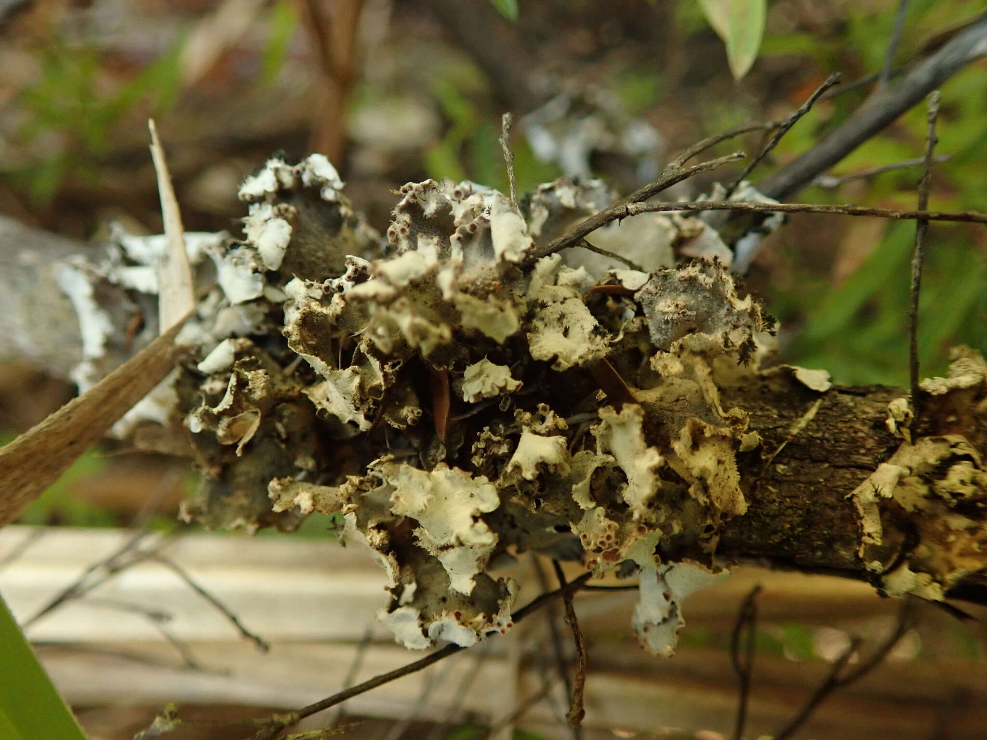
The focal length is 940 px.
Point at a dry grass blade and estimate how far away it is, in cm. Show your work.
Location: (175, 247)
Endpoints: (151, 118), (177, 322)
Apparent span = √((177 − 151)² + (322 − 118)²) = 206 px
Actual span ≈ 2.8 cm
Distance = focal length × actual span ÷ apparent span = 940 × 2.8 ÷ 206 = 12.8 cm
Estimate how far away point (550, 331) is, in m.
0.103
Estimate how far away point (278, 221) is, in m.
0.115
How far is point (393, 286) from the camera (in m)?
0.091
